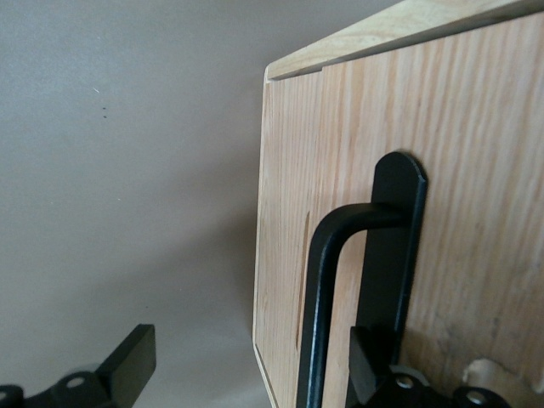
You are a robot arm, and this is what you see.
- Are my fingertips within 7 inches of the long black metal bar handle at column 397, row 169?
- Yes.
